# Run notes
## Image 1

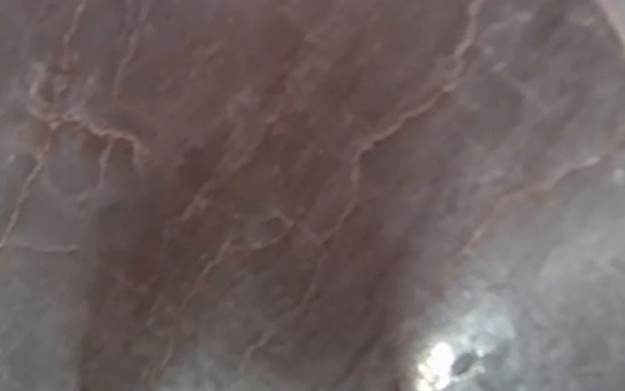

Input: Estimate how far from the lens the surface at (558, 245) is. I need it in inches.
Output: 3.8 in
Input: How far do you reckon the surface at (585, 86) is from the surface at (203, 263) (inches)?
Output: 2.7 in
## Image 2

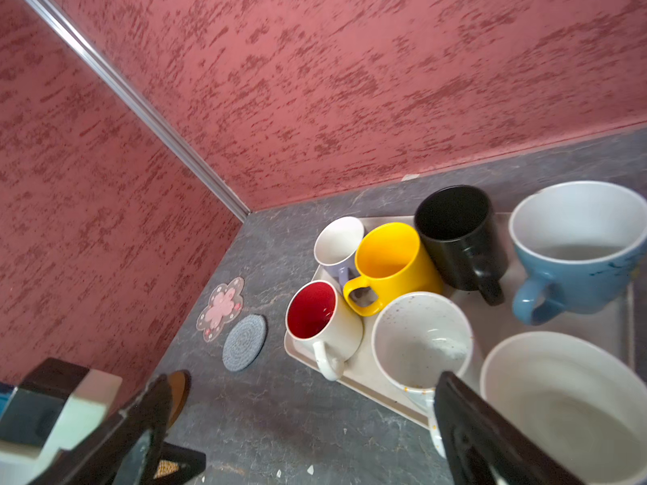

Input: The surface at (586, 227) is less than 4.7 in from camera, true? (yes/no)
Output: No
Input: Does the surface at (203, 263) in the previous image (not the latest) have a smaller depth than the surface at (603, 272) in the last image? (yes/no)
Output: Yes
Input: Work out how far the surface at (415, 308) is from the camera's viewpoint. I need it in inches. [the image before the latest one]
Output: 3.8 in
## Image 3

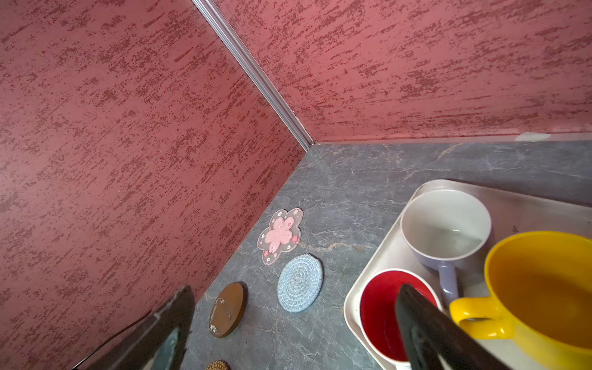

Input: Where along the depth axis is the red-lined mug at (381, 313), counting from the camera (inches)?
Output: 10.0 in
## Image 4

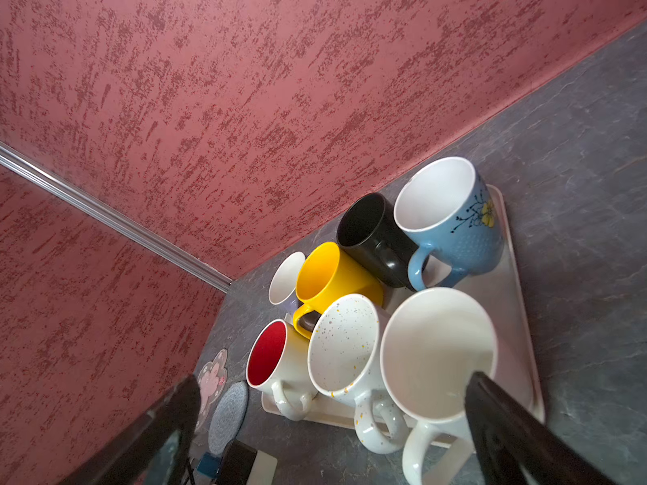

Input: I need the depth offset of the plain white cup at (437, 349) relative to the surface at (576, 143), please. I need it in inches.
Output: -2.3 in
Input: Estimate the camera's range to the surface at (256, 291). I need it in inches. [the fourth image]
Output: 28.3 in
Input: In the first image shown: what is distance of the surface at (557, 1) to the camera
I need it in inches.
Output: 3.5 in
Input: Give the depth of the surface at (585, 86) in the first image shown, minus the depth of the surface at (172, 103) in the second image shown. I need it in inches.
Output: -22.2 in
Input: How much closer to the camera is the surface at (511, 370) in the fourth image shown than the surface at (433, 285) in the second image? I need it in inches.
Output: 7.4 in
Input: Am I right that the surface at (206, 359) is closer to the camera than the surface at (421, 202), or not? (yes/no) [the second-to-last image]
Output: No
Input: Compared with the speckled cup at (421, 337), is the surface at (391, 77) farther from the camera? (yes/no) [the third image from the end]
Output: Yes
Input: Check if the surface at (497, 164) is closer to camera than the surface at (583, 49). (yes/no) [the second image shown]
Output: No
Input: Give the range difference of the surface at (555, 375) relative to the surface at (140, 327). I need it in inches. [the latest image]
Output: -21.4 in
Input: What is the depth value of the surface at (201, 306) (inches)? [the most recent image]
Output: 34.8 in
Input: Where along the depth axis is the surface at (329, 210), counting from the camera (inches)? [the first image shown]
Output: 3.6 in
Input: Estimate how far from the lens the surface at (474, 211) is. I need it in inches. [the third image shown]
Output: 9.2 in
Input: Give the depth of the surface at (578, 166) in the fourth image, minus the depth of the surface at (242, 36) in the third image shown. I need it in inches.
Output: -12.5 in
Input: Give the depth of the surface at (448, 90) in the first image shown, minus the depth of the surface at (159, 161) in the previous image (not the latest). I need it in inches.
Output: -18.3 in
